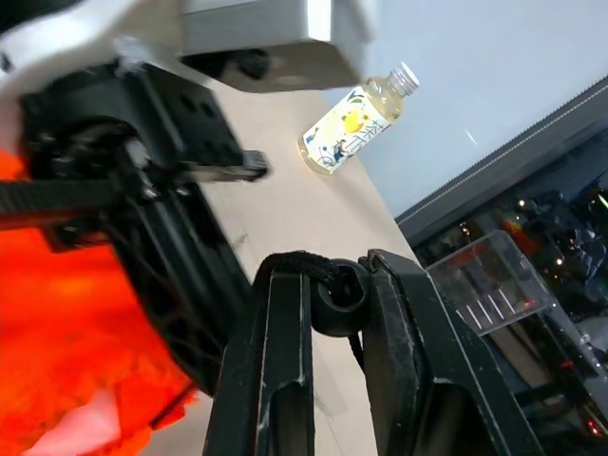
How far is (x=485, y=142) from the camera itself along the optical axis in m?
0.716

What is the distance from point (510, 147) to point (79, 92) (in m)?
0.765

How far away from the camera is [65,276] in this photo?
0.191 m

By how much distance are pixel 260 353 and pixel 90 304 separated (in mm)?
167

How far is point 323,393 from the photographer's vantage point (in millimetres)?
308

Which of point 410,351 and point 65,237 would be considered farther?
point 65,237

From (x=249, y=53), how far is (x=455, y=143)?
0.740 metres

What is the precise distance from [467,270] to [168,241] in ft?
1.479

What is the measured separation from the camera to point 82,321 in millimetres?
188

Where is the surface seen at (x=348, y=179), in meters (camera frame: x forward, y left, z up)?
(0.592, -0.076, 0.077)

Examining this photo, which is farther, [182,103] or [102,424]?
[102,424]

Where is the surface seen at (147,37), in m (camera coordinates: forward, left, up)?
(0.094, 0.039, 0.048)

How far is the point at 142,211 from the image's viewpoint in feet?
0.336

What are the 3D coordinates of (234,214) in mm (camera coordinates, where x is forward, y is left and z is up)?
(349, 61, 13)

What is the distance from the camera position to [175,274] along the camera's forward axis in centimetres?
10.3

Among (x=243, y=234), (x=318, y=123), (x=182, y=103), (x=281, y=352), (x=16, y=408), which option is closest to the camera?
(x=281, y=352)

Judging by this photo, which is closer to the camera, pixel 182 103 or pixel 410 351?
pixel 410 351

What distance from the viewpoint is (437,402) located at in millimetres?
58

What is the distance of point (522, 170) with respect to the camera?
0.723 meters

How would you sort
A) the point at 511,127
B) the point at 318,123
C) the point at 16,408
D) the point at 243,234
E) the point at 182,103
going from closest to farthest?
the point at 182,103
the point at 16,408
the point at 243,234
the point at 318,123
the point at 511,127

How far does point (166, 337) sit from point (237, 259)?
32mm

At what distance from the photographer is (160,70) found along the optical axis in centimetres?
9.9

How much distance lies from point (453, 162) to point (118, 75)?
0.743m
